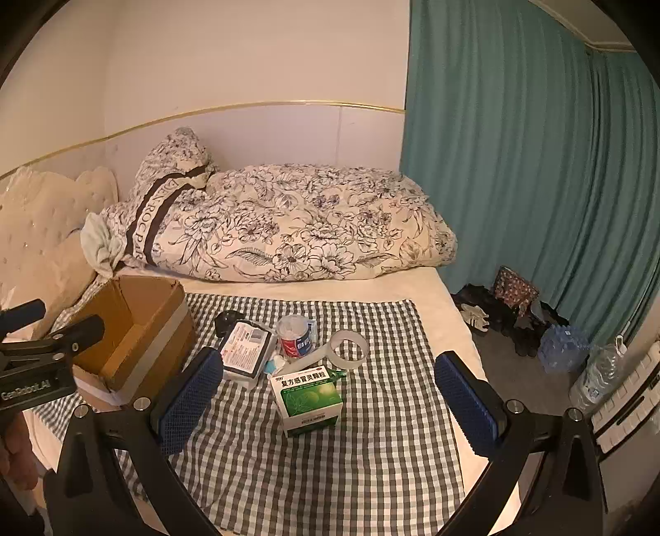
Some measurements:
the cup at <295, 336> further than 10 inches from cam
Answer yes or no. yes
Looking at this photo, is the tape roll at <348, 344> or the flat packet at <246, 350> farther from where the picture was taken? the tape roll
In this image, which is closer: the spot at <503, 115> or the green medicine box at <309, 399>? the green medicine box at <309, 399>
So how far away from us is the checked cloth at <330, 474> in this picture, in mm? about 292 millimetres
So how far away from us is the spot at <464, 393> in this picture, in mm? about 77 millimetres
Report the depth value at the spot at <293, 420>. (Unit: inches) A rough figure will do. about 13 inches
